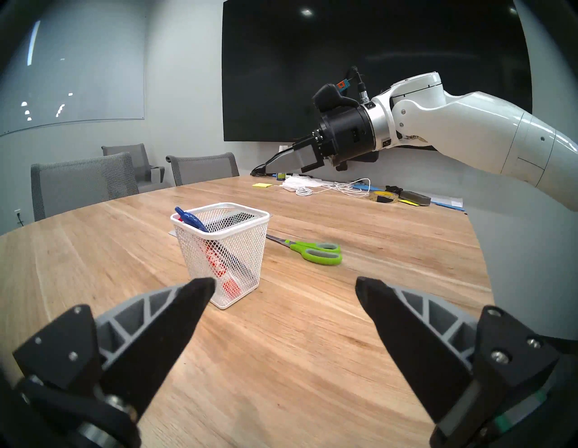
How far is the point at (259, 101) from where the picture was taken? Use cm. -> 125.0 centimetres
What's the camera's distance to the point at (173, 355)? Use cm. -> 7.1 centimetres
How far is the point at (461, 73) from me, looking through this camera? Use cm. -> 70.5 centimetres
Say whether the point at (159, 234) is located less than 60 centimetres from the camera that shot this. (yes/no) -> yes
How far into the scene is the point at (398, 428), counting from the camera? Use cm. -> 13.9 centimetres
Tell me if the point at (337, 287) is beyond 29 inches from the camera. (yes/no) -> no
